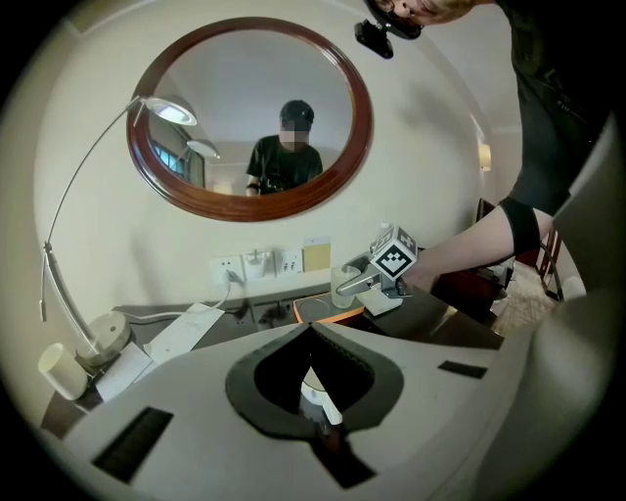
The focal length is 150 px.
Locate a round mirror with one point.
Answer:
[250, 117]

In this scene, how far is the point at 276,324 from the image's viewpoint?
34.5 centimetres

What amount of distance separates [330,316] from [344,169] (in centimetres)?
43.2

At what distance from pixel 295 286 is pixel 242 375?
461mm

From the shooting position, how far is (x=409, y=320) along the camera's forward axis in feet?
1.09

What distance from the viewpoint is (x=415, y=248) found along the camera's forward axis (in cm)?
26.0

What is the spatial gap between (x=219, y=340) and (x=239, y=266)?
20.9 cm

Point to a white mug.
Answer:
(316, 391)

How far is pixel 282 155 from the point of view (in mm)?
373

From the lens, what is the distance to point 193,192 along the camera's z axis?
309mm

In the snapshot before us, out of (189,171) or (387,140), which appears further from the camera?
(387,140)

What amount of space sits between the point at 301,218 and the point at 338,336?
39.9 centimetres

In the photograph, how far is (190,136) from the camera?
0.28 metres

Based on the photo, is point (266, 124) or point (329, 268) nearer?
point (266, 124)

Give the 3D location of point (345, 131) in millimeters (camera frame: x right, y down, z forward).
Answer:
(126, -390, 413)

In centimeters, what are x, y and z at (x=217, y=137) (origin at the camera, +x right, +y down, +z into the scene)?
(-24.3, -29.9, 30.8)

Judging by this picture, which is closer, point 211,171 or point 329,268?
point 211,171

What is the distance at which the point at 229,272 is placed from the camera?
408mm

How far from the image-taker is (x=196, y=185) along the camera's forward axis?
317mm
